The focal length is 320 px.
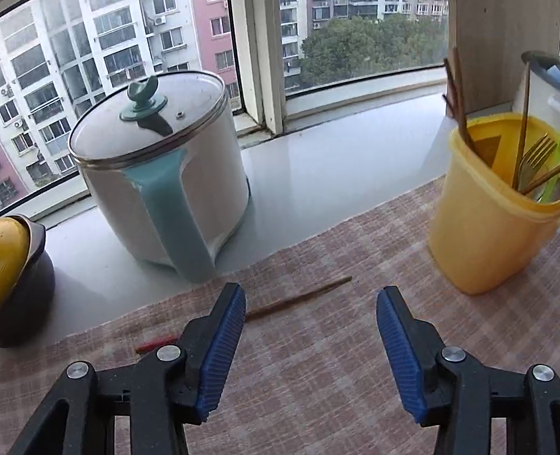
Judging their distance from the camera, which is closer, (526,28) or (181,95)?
(181,95)

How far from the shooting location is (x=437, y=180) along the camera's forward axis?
383mm

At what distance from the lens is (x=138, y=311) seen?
0.298 metres

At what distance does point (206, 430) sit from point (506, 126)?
0.393 meters

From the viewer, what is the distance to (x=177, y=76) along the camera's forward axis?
0.318 m

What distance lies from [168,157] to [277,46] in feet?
0.886

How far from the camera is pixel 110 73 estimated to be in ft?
1.193

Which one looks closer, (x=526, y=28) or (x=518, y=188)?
(x=518, y=188)

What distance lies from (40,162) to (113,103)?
8.56 inches

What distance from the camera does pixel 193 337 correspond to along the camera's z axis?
91 mm

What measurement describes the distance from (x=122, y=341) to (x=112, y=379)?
240 millimetres

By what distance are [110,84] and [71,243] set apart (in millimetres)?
226

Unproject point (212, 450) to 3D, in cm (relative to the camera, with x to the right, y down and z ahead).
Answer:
(-5.8, 18.1, 20.9)

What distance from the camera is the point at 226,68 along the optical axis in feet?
1.443

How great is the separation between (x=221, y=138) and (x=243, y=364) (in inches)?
7.87

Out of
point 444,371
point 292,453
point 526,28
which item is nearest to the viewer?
point 444,371

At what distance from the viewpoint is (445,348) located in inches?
2.98

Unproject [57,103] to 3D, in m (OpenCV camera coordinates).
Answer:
(-0.322, -0.169, 0.350)

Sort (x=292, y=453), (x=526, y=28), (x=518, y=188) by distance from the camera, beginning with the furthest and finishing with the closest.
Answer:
(x=526, y=28) > (x=518, y=188) > (x=292, y=453)

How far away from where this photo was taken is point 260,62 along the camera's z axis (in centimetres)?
40.4

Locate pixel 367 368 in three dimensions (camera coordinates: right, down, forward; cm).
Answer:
(7.1, 12.1, 24.5)

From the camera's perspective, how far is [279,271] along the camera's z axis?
12.50 inches
